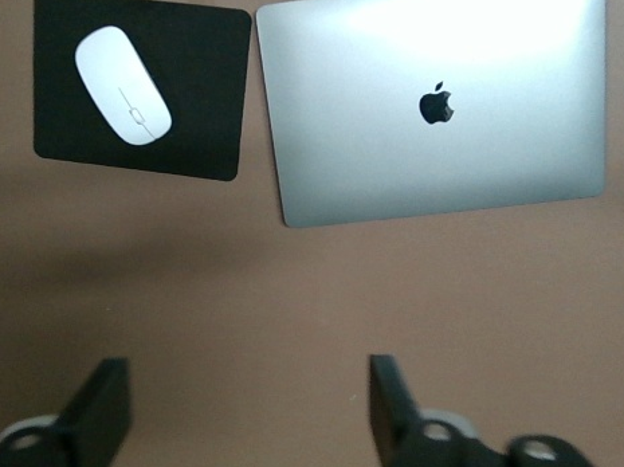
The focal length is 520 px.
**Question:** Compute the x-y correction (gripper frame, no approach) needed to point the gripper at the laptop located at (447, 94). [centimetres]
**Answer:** 16.0 centimetres to the right, 11.3 centimetres up

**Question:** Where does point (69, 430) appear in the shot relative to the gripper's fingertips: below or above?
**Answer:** below

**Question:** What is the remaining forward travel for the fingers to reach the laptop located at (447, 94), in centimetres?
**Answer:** 32.2 centimetres

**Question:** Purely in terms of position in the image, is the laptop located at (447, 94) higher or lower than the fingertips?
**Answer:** higher

